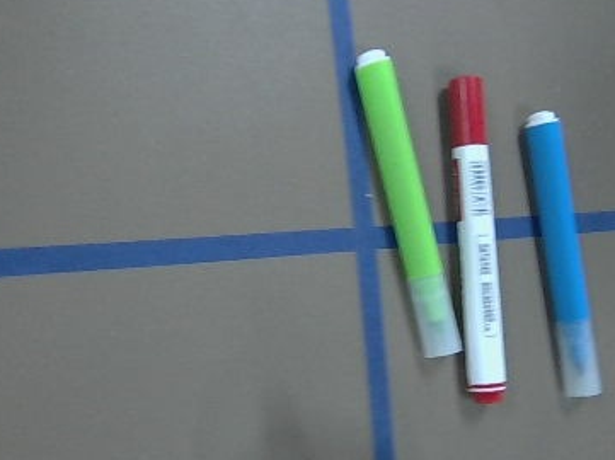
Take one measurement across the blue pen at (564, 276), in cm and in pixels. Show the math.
Real size ≈ 13.2 cm
Opposite edges: (540, 113), (583, 396)
Size in the image = √((583 − 540)² + (396 − 113)²) = 286 px
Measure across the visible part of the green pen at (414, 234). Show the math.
Real size ≈ 13.2 cm
Opposite edges: (369, 52), (444, 354)
Size in the image = √((444 − 369)² + (354 − 52)²) = 311 px
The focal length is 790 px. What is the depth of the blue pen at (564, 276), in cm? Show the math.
Depth = focal length × real size ÷ size in the image = 790 × 13.2 ÷ 286 = 36.5 cm
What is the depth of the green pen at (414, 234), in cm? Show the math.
Depth = focal length × real size ÷ size in the image = 790 × 13.2 ÷ 311 = 33.5 cm
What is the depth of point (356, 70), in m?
0.334
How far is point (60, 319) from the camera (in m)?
0.284
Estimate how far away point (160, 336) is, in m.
0.298
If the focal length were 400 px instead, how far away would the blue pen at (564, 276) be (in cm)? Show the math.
Depth = focal length × real size ÷ size in the image = 400 × 13.2 ÷ 286 = 18.5 cm
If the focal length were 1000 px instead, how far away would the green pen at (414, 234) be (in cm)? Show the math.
Depth = focal length × real size ÷ size in the image = 1000 × 13.2 ÷ 311 = 42.4 cm
